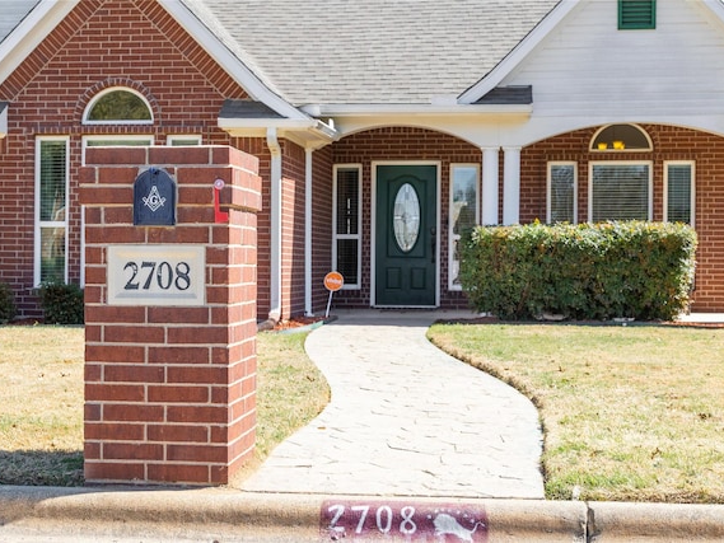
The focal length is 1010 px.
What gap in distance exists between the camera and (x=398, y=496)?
519 centimetres

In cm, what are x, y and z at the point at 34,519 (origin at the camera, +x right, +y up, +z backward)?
(-165, -125, -509)

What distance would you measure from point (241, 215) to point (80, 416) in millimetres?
2346

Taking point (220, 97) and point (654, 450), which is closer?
point (654, 450)

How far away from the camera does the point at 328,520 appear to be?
16.3 feet

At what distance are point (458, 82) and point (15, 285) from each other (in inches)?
283

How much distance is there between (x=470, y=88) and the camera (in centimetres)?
1443

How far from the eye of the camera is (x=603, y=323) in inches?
524

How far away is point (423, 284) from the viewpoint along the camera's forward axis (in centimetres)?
1698

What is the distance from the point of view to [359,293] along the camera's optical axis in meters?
17.0

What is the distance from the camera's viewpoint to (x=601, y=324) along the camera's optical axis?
43.1 ft

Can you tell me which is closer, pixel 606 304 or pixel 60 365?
pixel 60 365

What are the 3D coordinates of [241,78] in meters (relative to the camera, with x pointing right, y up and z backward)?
(-1.65, 2.64, -13.79)

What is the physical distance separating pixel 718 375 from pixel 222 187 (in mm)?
5362

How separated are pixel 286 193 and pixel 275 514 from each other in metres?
9.62

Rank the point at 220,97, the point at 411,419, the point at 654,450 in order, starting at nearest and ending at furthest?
the point at 654,450, the point at 411,419, the point at 220,97

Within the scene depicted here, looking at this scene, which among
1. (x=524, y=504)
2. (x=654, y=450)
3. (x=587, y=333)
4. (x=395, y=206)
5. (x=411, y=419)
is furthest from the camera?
(x=395, y=206)

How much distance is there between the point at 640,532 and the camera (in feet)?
15.8

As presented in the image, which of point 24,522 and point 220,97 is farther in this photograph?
point 220,97

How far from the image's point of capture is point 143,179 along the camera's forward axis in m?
5.35

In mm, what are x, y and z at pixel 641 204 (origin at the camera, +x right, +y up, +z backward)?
(4529, 1091, -16446)

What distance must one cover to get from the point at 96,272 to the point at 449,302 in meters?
11.7

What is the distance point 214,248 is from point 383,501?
160cm
